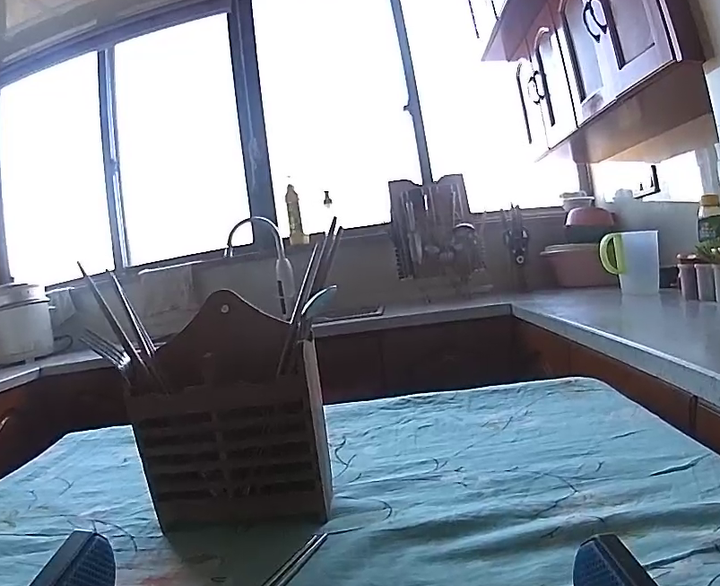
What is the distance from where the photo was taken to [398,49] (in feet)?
7.01

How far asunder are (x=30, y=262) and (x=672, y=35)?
2555 mm

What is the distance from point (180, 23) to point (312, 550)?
7.963ft

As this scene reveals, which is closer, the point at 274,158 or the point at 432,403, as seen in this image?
the point at 432,403

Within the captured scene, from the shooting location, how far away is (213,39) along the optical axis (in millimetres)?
2194

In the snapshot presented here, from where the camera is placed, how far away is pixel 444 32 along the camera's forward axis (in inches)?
83.86

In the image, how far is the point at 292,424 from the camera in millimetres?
391

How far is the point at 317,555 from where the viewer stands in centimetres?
33.6

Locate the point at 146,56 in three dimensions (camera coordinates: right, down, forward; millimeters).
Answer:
(-940, -1099, 2217)

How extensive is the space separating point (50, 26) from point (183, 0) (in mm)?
629

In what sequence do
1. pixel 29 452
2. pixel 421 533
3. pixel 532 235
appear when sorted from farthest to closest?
1. pixel 532 235
2. pixel 29 452
3. pixel 421 533

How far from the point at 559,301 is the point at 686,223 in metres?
0.46

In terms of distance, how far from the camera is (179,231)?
2.23 metres

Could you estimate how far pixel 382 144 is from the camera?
2155mm

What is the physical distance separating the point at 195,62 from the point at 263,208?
757 millimetres

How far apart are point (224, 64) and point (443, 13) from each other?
94.4 cm

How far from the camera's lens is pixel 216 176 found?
2209 millimetres

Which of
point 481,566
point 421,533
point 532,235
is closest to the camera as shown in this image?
point 481,566

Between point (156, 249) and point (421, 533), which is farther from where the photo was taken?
point (156, 249)

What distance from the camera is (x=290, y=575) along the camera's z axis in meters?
0.31

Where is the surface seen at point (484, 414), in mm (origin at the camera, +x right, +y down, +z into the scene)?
(143, 136, 611)

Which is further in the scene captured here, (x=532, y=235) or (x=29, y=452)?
(x=532, y=235)

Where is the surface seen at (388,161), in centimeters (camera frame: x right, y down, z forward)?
(11.4, -52.0, 215.0)
